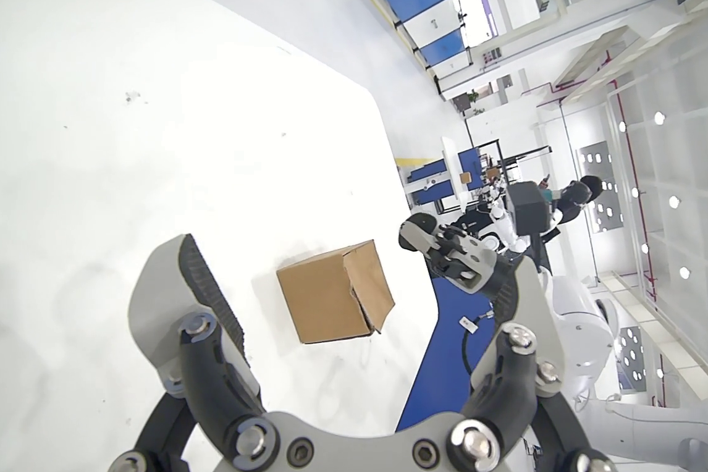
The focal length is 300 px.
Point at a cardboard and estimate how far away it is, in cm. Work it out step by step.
Pixel: (338, 295)
Opposite edges: (323, 253), (351, 337)
Apparent size = sqrt((351 - 323)**2 + (337 - 253)**2) = 89 px
Physical size ~ 8.1 cm
Distance from the camera = focal length * physical size / apparent size = 300 * 8.1 / 89 = 27.3 cm
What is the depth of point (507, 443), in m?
0.060
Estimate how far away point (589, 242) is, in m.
5.796
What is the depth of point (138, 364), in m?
0.178
